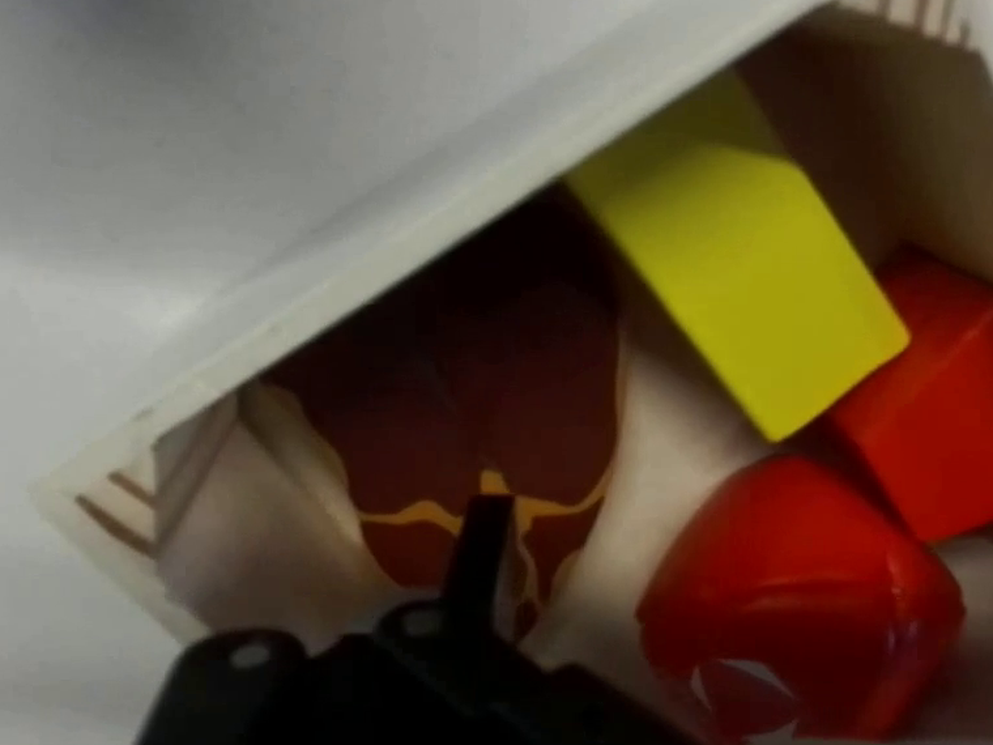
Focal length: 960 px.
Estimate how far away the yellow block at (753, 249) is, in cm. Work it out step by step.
Physical size ≈ 2.9 cm
Opposite edges: (668, 312), (822, 200)
Size in the image = √((822 - 668)² + (312 - 200)²) = 190 px
Depth = focal length × physical size / size in the image = 960 × 2.9 / 190 = 14.7 cm
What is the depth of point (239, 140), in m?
0.164
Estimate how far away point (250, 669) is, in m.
0.104
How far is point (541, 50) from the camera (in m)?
0.165
